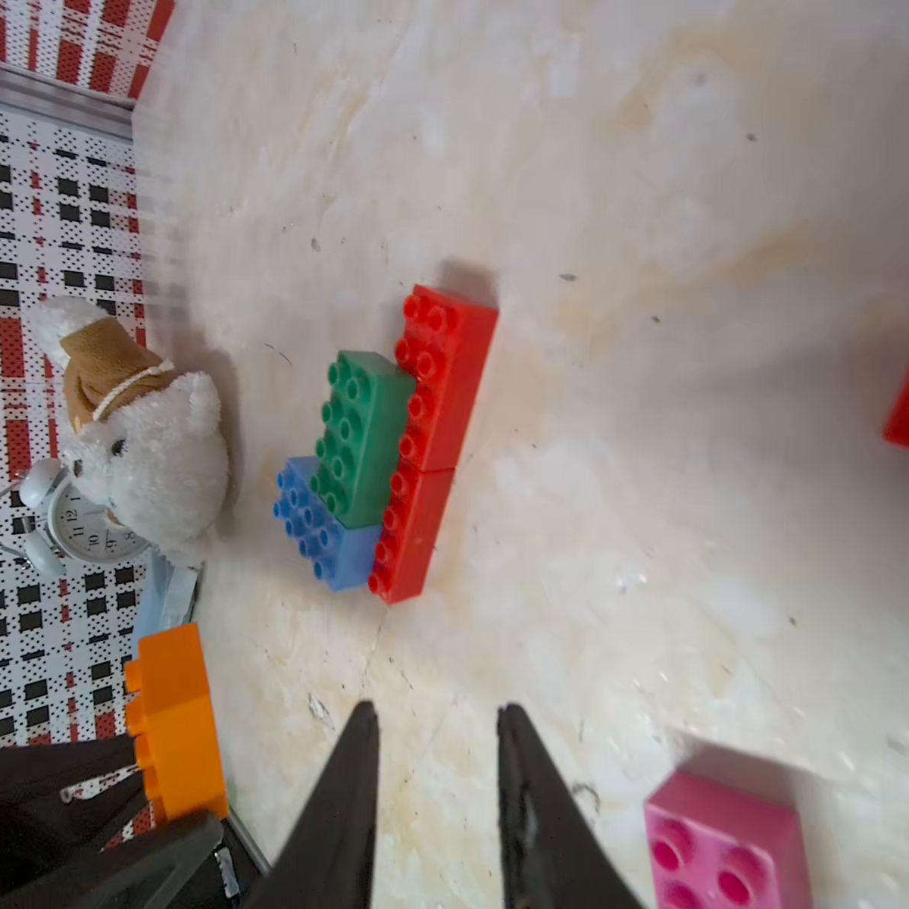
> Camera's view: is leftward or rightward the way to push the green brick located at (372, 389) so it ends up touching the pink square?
rightward
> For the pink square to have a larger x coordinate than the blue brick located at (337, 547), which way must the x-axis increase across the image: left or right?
right
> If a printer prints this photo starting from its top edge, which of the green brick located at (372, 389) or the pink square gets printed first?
the green brick
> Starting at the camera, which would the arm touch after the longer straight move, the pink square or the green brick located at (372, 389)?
the green brick
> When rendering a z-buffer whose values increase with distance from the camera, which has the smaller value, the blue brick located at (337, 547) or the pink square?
the pink square
